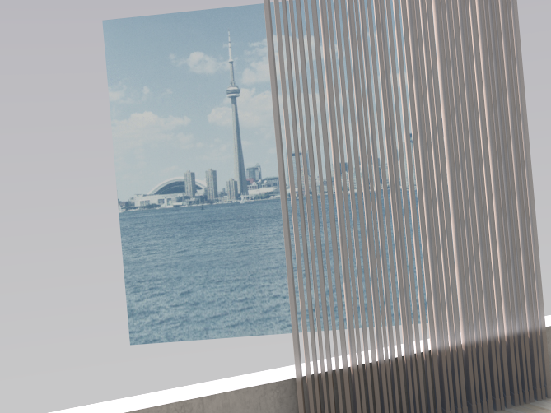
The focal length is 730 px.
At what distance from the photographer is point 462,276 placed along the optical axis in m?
2.72

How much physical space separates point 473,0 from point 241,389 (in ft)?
5.55

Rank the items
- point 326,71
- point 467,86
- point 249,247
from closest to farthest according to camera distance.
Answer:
1. point 326,71
2. point 467,86
3. point 249,247

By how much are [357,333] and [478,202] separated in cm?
71

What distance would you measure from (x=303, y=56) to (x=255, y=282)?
3035cm

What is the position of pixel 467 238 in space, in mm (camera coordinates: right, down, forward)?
(733, 121, 2763)

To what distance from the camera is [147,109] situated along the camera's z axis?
33.0 metres

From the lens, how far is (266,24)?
2.44 m

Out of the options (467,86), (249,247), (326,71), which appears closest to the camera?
(326,71)

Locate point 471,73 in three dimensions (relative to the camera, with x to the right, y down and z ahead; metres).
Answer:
(0.76, -0.51, 2.79)

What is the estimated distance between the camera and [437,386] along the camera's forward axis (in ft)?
8.72

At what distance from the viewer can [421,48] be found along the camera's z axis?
268 cm

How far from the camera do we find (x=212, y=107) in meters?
32.7

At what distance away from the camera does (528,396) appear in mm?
2821

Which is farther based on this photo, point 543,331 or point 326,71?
point 543,331

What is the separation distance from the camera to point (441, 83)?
9.03 ft

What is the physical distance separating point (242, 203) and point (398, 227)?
30041 millimetres

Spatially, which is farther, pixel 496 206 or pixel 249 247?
pixel 249 247

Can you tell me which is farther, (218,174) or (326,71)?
(218,174)

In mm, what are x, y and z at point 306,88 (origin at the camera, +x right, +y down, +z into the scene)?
(107, -403, 2483)

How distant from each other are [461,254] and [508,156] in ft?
1.49

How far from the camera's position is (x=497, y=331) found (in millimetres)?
2840

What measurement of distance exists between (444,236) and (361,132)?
0.51 meters
